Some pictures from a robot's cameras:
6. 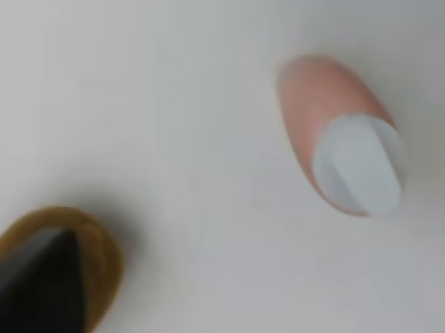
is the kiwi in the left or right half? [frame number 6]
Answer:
Left.
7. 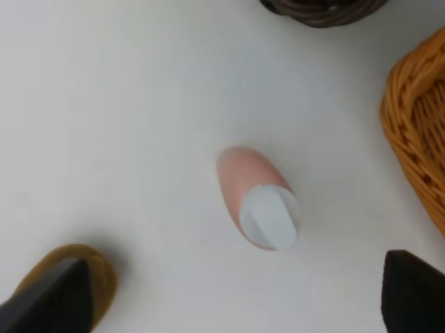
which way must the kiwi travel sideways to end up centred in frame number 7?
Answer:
Right.
